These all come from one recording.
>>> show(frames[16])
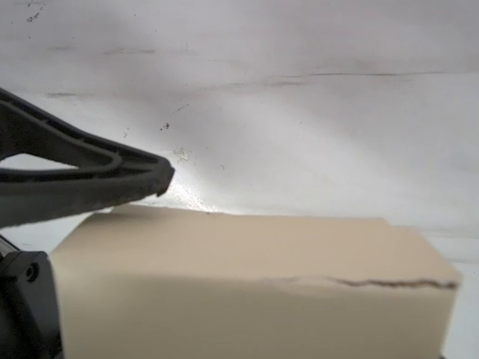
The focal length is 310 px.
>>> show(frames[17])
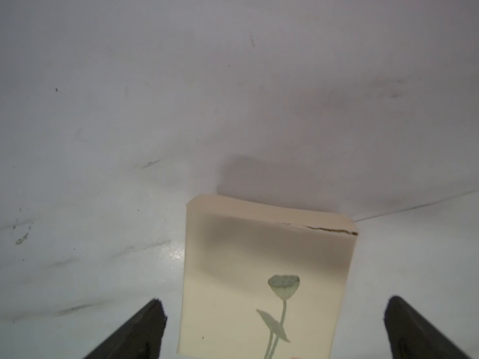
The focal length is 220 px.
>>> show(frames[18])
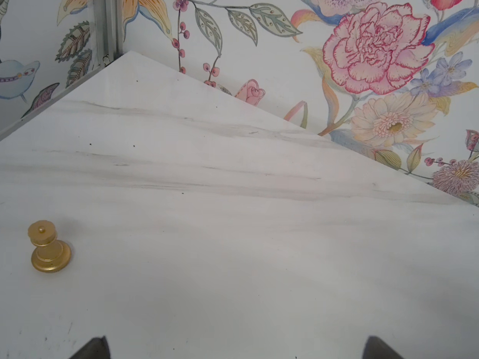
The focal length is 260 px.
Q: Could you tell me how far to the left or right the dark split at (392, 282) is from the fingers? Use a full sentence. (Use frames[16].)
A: The left/right gap between the gripper fingers and the dark split at (392, 282) measures 3.3 centimeters right.
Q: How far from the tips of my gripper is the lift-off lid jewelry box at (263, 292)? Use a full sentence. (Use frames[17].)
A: From the end effector fingertips to the lift-off lid jewelry box at (263, 292) it is 2.3 centimeters.
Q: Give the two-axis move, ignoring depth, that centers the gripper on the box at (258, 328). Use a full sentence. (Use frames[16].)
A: To center the box at (258, 328) on the tool axis, the gripper moves 0.4 centimeters right and 3.0 centimeters up.
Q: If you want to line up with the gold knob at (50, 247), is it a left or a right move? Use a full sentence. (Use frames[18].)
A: To bring the tool in line with the gold knob at (50, 247), nudge it left.
